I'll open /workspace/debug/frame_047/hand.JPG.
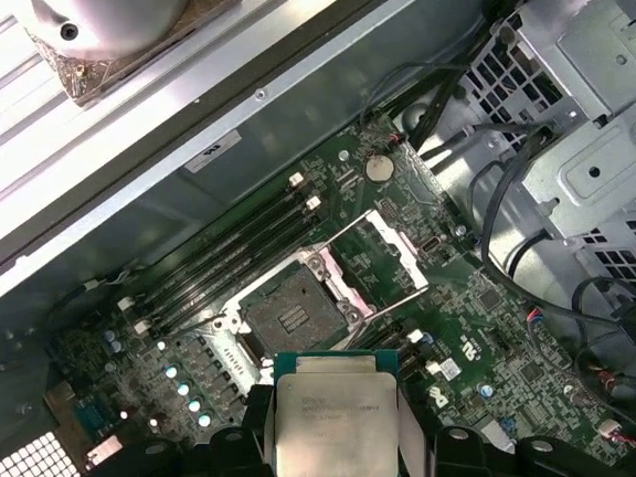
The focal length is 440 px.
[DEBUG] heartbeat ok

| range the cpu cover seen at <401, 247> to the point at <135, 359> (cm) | 20.8 |
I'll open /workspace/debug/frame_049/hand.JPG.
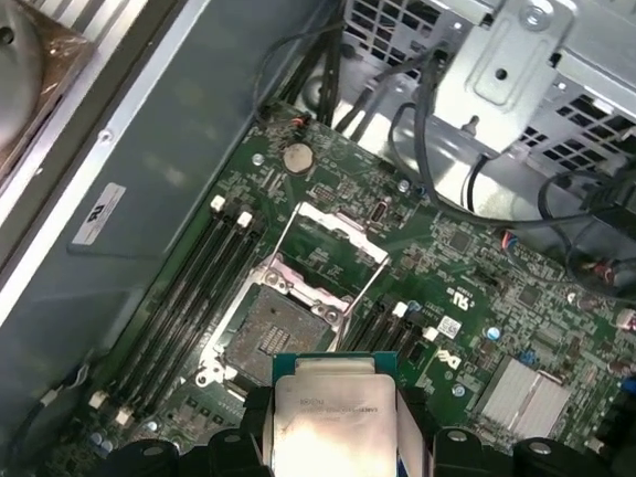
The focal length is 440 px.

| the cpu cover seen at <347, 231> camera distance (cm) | 29.7 |
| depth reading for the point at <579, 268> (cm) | 29.1 |
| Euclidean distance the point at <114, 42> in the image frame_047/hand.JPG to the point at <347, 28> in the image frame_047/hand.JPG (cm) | 23.4 |
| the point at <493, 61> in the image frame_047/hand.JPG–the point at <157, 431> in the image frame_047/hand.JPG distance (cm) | 34.0 |
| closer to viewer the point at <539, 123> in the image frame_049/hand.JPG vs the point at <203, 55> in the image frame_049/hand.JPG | point at <203, 55> in the image frame_049/hand.JPG |
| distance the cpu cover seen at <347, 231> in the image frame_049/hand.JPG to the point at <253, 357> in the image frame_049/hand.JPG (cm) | 10.4 |
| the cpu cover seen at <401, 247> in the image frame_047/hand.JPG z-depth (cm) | 31.7 |
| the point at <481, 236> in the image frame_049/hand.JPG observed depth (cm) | 29.7 |
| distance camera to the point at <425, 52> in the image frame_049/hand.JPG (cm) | 27.1 |
